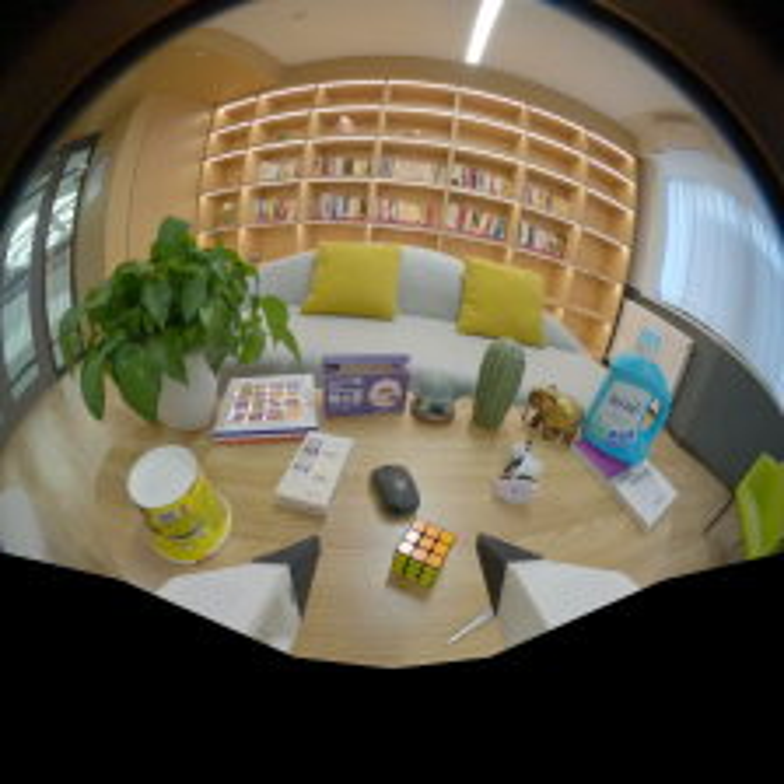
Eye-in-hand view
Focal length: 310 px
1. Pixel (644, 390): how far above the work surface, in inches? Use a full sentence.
Pixel (644, 390) is 7.0 in above the work surface.
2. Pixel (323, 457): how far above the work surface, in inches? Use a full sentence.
Pixel (323, 457) is 1.0 in above the work surface.
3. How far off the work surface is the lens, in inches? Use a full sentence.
The lens's height over the work surface is 13.9 in.
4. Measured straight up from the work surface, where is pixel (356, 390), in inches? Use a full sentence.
Relative to the work surface, the height of pixel (356, 390) is 2.1 in.
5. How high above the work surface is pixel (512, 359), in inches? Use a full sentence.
Relative to the work surface, the height of pixel (512, 359) is 6.1 in.
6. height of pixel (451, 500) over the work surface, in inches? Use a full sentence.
Measured up from the work surface, pixel (451, 500) is at 0.0 in.
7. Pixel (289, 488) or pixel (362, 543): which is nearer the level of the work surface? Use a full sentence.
The one that's lower is pixel (362, 543).
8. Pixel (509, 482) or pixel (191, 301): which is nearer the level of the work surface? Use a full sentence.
The one that's lower is pixel (509, 482).
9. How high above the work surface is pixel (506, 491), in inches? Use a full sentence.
Relative to the work surface, the height of pixel (506, 491) is 0.7 in.
